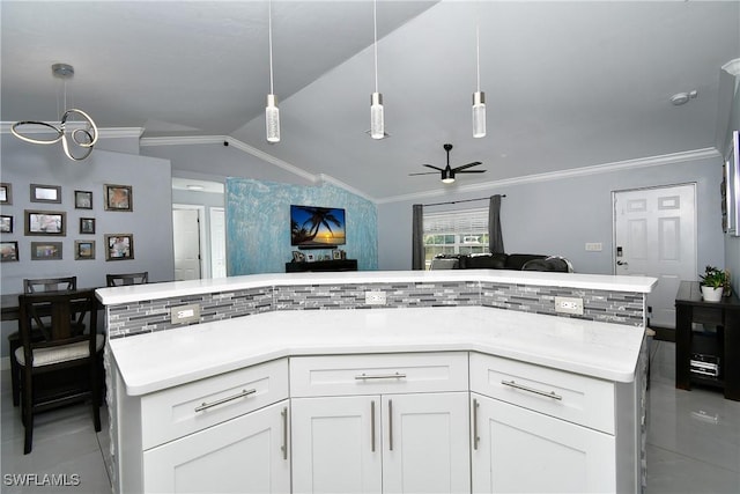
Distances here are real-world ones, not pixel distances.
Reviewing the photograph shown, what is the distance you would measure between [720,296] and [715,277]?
156mm

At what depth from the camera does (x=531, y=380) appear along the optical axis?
45.3 inches

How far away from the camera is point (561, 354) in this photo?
1.12 metres

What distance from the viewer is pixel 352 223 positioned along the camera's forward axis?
7.55 metres

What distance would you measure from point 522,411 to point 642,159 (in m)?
4.98

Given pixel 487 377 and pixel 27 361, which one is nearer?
pixel 487 377

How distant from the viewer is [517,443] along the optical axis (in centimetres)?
119

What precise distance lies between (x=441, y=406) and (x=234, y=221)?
538 centimetres

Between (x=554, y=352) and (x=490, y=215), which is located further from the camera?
(x=490, y=215)

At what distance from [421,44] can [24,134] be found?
426cm

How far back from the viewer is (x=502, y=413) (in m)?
1.21

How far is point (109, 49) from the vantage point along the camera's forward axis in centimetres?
264

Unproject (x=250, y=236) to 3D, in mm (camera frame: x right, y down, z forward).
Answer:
(-2089, -182, 6082)

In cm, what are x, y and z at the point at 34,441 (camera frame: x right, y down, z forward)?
(-208, 120, 216)

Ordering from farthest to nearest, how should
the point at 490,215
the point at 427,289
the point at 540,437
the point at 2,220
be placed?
the point at 490,215, the point at 2,220, the point at 427,289, the point at 540,437

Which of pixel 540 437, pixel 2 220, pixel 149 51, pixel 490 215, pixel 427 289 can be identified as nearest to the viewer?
pixel 540 437

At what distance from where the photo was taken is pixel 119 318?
1434 mm

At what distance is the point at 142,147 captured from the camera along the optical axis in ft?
17.1

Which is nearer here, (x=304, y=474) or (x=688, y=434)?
(x=304, y=474)

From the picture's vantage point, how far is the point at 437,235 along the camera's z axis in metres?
7.08

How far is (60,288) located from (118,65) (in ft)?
8.12

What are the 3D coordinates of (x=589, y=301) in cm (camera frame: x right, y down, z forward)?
(97, 24, 154)

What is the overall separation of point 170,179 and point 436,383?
4.46 m
